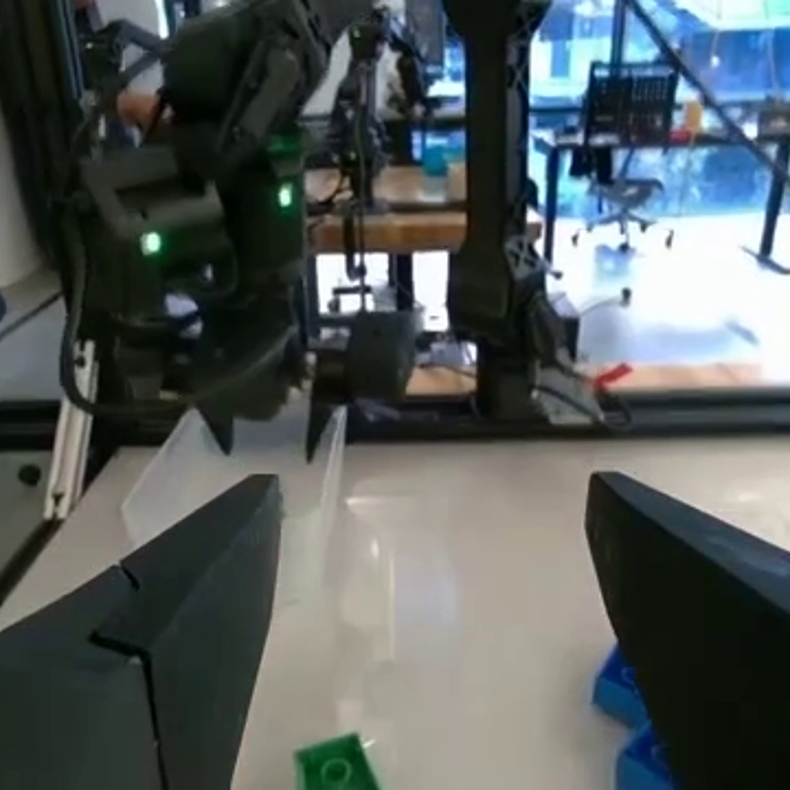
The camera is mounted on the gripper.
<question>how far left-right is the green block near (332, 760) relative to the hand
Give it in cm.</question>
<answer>Best guess: 3.4 cm to the left.</answer>
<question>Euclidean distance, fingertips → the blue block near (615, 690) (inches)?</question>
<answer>Around 12.0 in, I'd say.</answer>
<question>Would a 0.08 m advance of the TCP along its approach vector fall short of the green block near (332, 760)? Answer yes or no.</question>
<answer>yes</answer>
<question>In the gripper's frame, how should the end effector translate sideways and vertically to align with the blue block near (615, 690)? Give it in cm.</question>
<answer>You'd move 10.6 cm to the right and 21.4 cm down.</answer>
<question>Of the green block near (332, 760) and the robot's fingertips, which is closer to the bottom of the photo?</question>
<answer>The green block near (332, 760) is nearer the bottom of the photo than the robot's fingertips.</answer>
